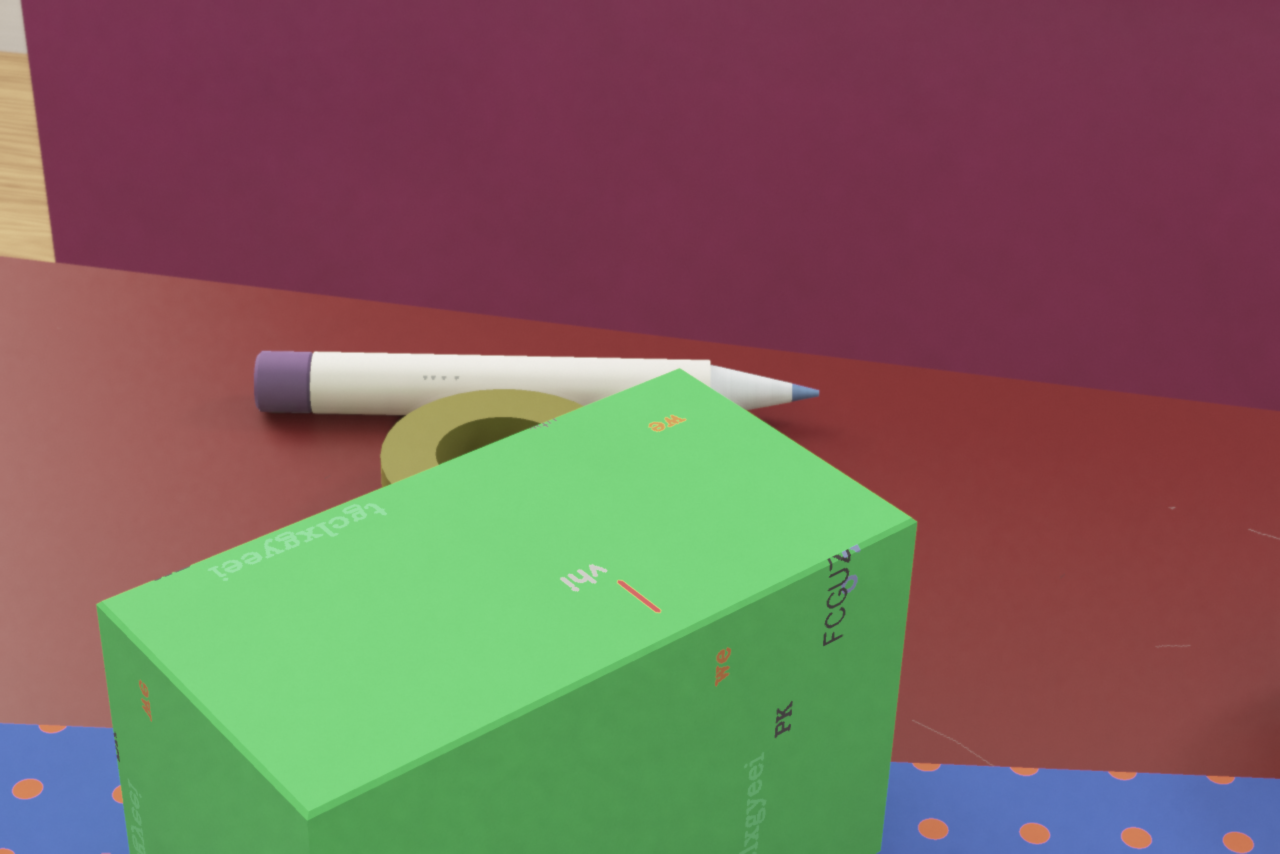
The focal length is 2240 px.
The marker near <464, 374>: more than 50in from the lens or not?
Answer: No.
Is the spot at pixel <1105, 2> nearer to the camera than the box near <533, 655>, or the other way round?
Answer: The box near <533, 655> is closest.
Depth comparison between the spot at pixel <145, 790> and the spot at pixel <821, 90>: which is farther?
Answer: Farther: the spot at pixel <821, 90>
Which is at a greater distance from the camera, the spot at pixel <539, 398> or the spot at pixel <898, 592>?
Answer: The spot at pixel <539, 398>, it's more distant.
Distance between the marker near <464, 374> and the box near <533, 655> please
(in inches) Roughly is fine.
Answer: Roughly 9in.
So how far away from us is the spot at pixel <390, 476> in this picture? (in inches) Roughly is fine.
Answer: Depth: 21in.
